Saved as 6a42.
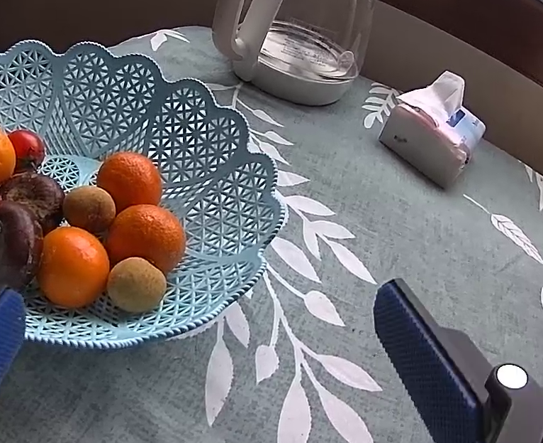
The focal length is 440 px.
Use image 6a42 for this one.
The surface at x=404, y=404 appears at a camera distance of 0.229m.
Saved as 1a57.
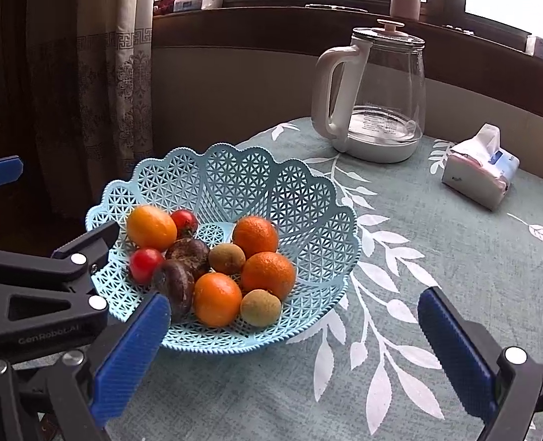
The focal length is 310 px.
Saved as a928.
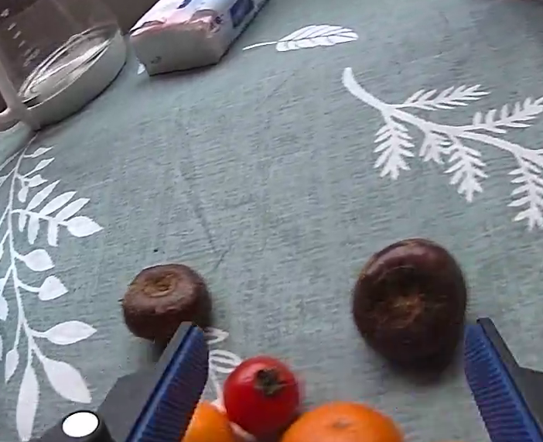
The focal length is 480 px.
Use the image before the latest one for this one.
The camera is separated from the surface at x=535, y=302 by 0.217m.
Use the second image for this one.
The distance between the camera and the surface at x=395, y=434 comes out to 0.152m.
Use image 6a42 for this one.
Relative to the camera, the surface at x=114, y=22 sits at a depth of 0.710m.
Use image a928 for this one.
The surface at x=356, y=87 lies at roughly 0.287m from the camera.
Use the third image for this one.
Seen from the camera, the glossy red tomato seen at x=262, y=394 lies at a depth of 0.153m.
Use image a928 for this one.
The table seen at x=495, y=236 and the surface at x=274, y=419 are 0.113m apart.
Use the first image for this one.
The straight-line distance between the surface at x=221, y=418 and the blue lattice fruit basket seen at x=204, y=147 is 0.171m.
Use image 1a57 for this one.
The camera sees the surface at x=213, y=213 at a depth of 0.310m.
